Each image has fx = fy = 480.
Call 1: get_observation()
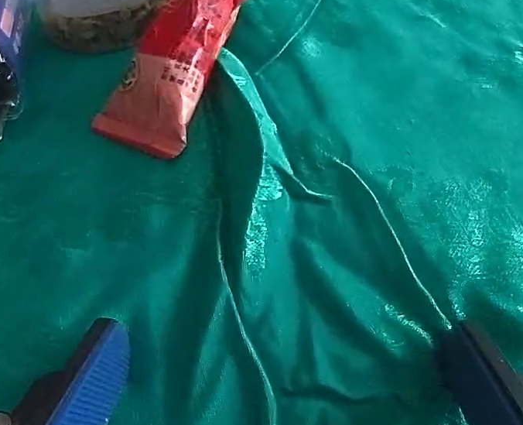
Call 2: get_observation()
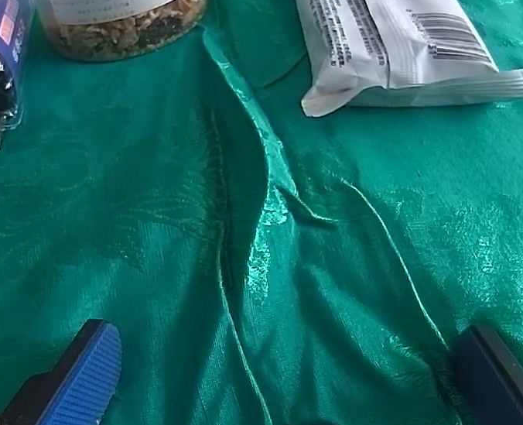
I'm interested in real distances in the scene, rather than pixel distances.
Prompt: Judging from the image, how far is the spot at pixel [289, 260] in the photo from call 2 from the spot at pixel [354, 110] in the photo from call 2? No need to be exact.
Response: 0.06 meters

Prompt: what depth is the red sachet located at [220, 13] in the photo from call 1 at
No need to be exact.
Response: 0.17 meters

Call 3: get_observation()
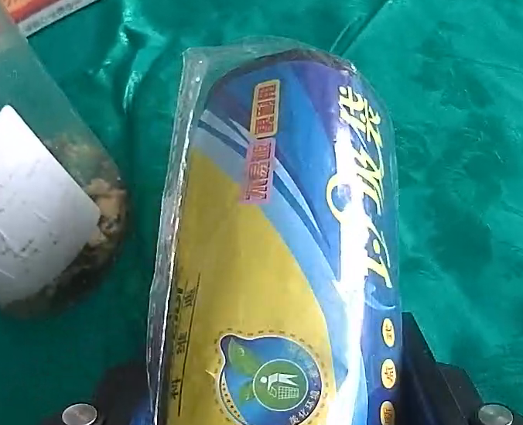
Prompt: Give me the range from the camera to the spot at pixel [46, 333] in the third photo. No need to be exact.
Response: 0.16 meters

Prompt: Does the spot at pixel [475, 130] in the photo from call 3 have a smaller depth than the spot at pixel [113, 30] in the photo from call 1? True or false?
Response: True

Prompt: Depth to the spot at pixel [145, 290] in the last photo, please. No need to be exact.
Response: 0.16 meters

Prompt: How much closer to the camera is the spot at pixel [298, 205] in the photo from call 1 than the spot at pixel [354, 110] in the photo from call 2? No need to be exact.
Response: 0.02 meters

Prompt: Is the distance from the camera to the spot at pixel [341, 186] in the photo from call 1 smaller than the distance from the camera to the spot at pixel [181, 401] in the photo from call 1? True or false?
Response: False

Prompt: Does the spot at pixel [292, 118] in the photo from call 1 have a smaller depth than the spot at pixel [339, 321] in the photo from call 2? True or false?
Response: False

